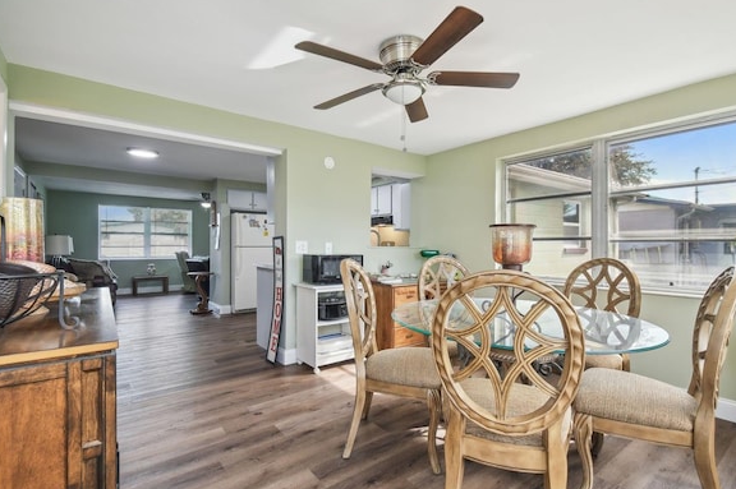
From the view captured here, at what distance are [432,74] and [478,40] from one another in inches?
14.7

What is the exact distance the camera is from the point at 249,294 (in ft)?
21.2

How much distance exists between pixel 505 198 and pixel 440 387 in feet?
8.84

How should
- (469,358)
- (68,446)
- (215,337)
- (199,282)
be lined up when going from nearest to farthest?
(68,446), (469,358), (215,337), (199,282)

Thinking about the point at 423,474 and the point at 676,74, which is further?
the point at 676,74

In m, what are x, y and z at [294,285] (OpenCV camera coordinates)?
(-0.74, 0.42, 3.71)

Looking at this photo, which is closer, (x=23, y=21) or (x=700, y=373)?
(x=700, y=373)

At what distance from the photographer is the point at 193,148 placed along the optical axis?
4.91 meters

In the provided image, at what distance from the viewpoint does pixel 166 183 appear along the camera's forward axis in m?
7.01

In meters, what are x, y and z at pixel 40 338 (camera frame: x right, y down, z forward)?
(-0.95, 0.28, 1.08)

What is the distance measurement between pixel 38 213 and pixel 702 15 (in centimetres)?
345

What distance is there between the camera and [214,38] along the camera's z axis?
7.17 ft

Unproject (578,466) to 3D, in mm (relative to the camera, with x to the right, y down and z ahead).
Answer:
(1128, 1192, 1859)

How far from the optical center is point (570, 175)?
3.42m

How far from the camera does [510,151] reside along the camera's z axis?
3789 millimetres

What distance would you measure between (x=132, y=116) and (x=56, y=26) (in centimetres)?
85

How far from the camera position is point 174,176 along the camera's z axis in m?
7.01

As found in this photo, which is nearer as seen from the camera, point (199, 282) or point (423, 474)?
point (423, 474)

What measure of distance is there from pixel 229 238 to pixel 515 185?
4.85 metres

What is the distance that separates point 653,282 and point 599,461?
162 cm

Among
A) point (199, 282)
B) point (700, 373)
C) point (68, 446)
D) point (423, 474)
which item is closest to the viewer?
point (68, 446)

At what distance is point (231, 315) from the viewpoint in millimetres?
6156

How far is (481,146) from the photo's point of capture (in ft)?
13.4
